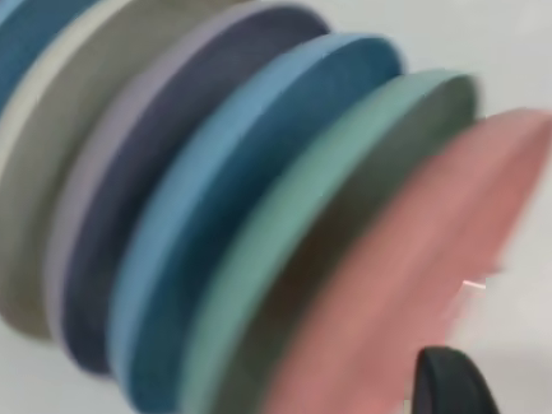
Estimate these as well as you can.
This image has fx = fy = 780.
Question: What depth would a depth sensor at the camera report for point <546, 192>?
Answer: around 44.0 cm

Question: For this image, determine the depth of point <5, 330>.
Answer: around 50.2 cm

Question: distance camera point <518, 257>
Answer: around 43.9 cm

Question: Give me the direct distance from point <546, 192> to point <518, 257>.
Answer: around 3.9 cm

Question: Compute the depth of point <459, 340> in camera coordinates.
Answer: around 43.9 cm

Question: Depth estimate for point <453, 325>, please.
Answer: around 43.4 cm

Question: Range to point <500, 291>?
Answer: around 43.8 cm

